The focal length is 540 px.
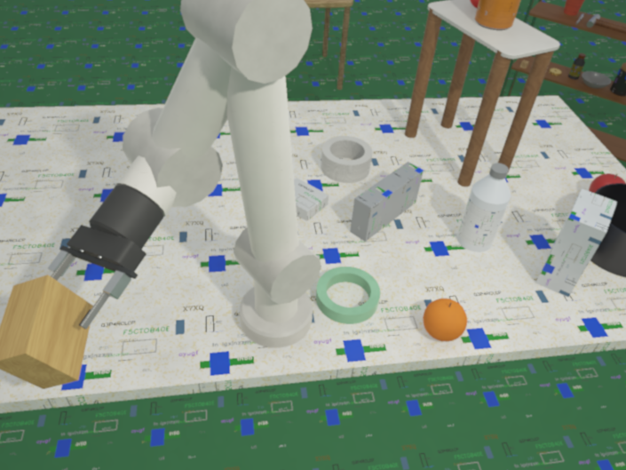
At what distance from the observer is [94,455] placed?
141.4 centimetres

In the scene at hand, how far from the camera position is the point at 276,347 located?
2.778 ft

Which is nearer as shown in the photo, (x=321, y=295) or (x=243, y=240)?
(x=243, y=240)

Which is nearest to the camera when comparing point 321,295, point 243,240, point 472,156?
point 243,240

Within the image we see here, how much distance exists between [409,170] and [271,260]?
1.437ft

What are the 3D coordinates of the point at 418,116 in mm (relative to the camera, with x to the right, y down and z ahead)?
(247, -276, 1269)

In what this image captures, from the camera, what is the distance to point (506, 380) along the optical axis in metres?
1.64

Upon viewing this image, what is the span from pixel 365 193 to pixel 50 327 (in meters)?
0.60

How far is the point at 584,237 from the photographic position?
0.88 m

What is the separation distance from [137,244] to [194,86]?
7.64 inches

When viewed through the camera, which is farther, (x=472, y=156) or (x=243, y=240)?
(x=472, y=156)

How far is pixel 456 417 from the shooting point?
1.55 metres

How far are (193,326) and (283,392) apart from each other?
773 millimetres

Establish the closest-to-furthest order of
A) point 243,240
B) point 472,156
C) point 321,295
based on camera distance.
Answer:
point 243,240
point 321,295
point 472,156

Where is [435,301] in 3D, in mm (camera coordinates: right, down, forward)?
(195, 106, 864)

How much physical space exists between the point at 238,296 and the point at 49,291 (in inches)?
14.85

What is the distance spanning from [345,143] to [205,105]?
66.2cm

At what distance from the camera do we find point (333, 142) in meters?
1.19

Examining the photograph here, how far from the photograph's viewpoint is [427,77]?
1.20m

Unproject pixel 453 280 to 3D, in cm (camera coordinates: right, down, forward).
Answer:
(25.3, 8.2, 97.7)

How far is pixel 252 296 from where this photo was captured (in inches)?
34.62

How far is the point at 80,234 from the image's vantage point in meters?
0.64
